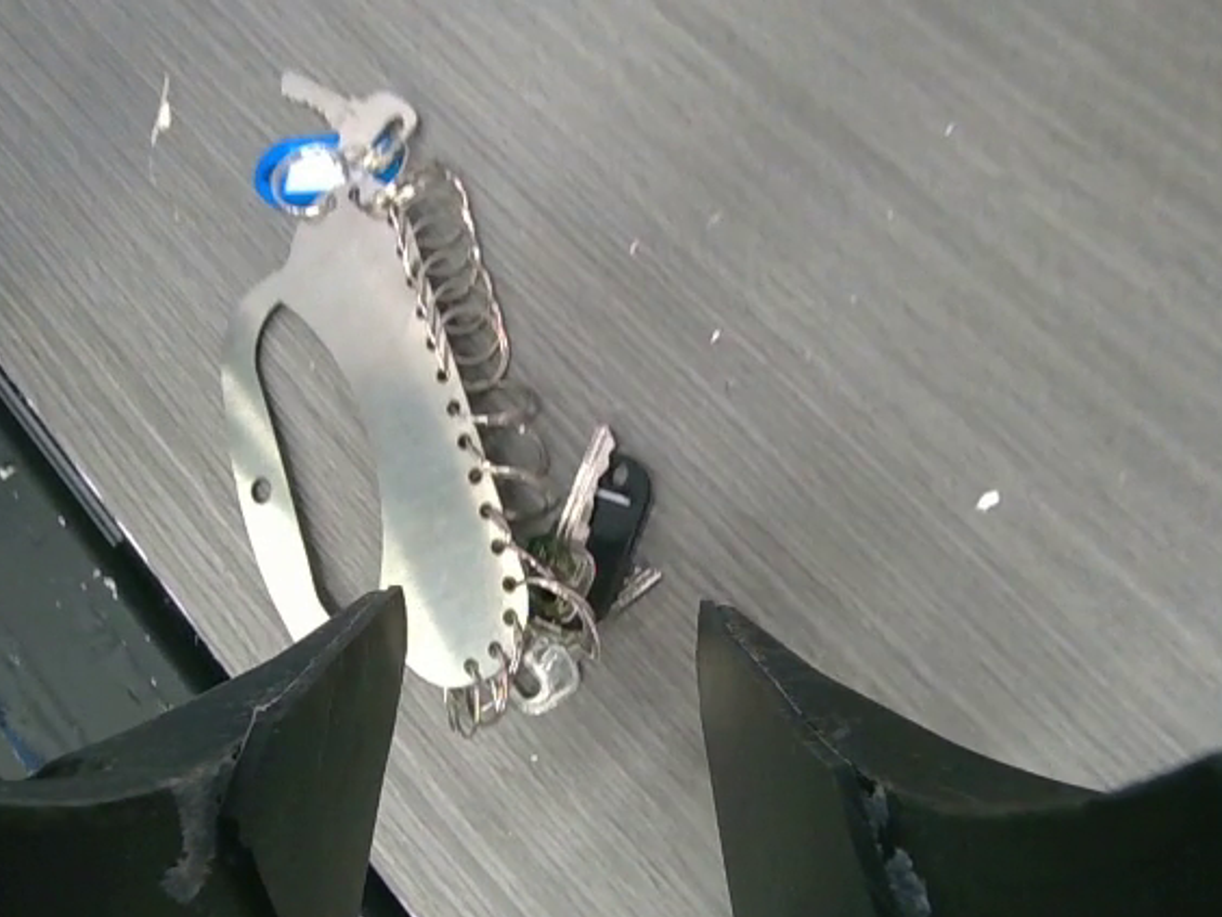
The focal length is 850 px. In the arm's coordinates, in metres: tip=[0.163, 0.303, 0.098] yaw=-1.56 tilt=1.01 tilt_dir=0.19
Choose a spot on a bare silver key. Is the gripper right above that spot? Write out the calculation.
Bare silver key: pixel (371, 118)
Where the gripper would land: (631, 621)
Gap right in the image ≈ -0.078 m
Gap up in the image ≈ 0.150 m
Image right, in the arm's axes = (cos(yaw), sin(yaw)) = (cos(-1.56), sin(-1.56)) = (0.011, -1.000)
Image up, in the arm's axes = (-sin(yaw), cos(yaw)) = (1.000, 0.011)
Move = gap right · image right + gap up · image up = -0.078 · (0.011, -1.000) + 0.150 · (1.000, 0.011) = (0.149, 0.080) m
Goal = tip + move = (0.163, 0.303) + (0.149, 0.080) = (0.312, 0.383) m
Length of the move = √(0.149² + 0.080²) = 0.169 m
Lined up (within 0.02 m)? 0.169 ≥ 0.02, so no
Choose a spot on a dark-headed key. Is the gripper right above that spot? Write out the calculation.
Dark-headed key: pixel (614, 521)
Where the gripper would land: (631, 621)
Gap right in the image ≈ -0.004 m
Gap up in the image ≈ 0.026 m
Image right, in the arm's axes = (cos(yaw), sin(yaw)) = (cos(-1.56), sin(-1.56)) = (0.011, -1.000)
Image up, in the arm's axes = (-sin(yaw), cos(yaw)) = (1.000, 0.011)
Move = gap right · image right + gap up · image up = -0.004 · (0.011, -1.000) + 0.026 · (1.000, 0.011) = (0.026, 0.004) m
Goal = tip + move = (0.163, 0.303) + (0.026, 0.004) = (0.189, 0.307) m
Length of the move = √(0.026² + 0.004²) = 0.026 m
Lined up (within 0.02 m)? 0.026 ≥ 0.02, so no
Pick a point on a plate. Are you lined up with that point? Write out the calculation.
Plate: pixel (419, 467)
Where the gripper would land: (631, 621)
Gap right in the image ≈ -0.056 m
Gap up in the image ≈ 0.041 m
Image right, in the arm's axes = (cos(yaw), sin(yaw)) = (cos(-1.56), sin(-1.56)) = (0.011, -1.000)
Image up, in the arm's axes = (-sin(yaw), cos(yaw)) = (1.000, 0.011)
Move = gap right · image right + gap up · image up = -0.056 · (0.011, -1.000) + 0.041 · (1.000, 0.011) = (0.040, 0.056) m
Goal = tip + move = (0.163, 0.303) + (0.040, 0.056) = (0.203, 0.359) m
Length of the move = √(0.040² + 0.056²) = 0.069 m
Lined up (within 0.02 m)? 0.069 ≥ 0.02, so no
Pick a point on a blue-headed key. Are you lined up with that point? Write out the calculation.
Blue-headed key: pixel (300, 170)
Where the gripper would land: (631, 621)
Gap right in the image ≈ -0.101 m
Gap up in the image ≈ 0.136 m
Image right, in the arm's axes = (cos(yaw), sin(yaw)) = (cos(-1.56), sin(-1.56)) = (0.011, -1.000)
Image up, in the arm's axes = (-sin(yaw), cos(yaw)) = (1.000, 0.011)
Move = gap right · image right + gap up · image up = -0.101 · (0.011, -1.000) + 0.136 · (1.000, 0.011) = (0.135, 0.102) m
Goal = tip + move = (0.163, 0.303) + (0.135, 0.102) = (0.298, 0.405) m
Length of the move = √(0.135² + 0.102²) = 0.169 m
Lined up (within 0.02 m)? 0.169 ≥ 0.02, so no
